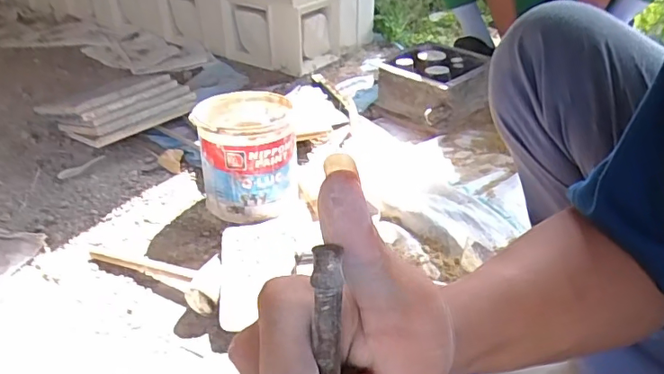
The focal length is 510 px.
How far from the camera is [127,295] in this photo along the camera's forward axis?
793 millimetres

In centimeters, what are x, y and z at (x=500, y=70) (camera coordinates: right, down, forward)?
(16.2, -11.2, 49.4)

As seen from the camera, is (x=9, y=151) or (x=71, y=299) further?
(x=9, y=151)

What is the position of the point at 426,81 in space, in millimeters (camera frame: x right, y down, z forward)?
(229, -255, 1237)

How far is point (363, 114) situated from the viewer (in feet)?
4.301

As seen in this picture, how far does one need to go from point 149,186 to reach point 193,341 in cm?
40.9

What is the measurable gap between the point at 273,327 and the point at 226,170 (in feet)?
2.310

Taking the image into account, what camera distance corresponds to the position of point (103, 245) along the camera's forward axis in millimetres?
887

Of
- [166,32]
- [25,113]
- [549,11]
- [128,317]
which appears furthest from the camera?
[166,32]

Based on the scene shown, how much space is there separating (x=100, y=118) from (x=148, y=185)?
203mm

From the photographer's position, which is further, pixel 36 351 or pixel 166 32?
pixel 166 32

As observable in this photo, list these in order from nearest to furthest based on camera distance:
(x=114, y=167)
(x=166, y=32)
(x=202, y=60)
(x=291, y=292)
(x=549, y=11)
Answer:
(x=291, y=292) < (x=549, y=11) < (x=114, y=167) < (x=202, y=60) < (x=166, y=32)

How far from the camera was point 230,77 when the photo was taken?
144.6 centimetres

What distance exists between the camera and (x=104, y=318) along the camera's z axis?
75.8 centimetres

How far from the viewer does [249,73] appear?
1.461 metres

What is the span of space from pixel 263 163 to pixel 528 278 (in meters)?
0.627

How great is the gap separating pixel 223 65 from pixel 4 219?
0.726 meters

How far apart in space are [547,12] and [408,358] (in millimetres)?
398

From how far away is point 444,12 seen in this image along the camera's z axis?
2157mm

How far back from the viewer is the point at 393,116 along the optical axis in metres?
1.288

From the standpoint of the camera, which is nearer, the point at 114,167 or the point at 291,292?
the point at 291,292

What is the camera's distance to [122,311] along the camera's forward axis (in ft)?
2.519

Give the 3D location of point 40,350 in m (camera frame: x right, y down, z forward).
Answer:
(-0.401, 0.224, 0.706)
